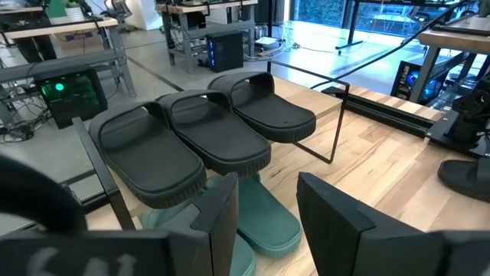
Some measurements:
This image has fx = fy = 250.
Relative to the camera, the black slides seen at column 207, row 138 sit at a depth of 312 mm.
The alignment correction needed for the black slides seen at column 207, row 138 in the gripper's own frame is 61 mm to the left and 49 mm down.
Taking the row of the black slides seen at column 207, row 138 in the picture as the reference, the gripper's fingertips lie below it.
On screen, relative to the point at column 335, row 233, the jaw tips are higher.
